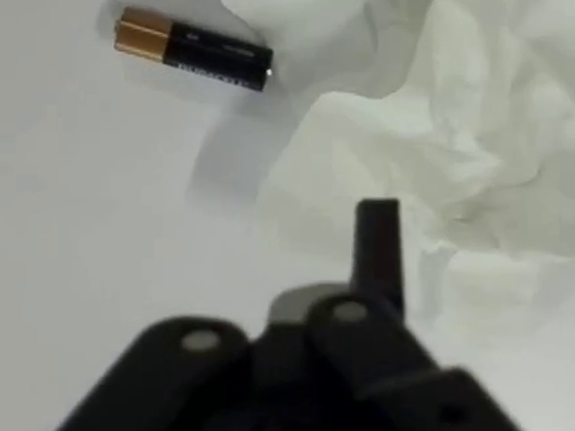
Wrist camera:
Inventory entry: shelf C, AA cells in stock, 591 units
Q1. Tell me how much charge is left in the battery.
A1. I can't tell how much charge is left from a photo.

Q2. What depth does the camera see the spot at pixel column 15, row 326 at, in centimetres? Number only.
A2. 36.6

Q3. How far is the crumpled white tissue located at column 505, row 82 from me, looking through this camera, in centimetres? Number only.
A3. 29.9

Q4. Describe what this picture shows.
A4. A copper-and-black battery lies on a white surface beside crumpled white paper or tissue, with the blurry dark parts of a gripper in the foreground.

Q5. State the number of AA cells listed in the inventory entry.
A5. The entry lists 591 units.

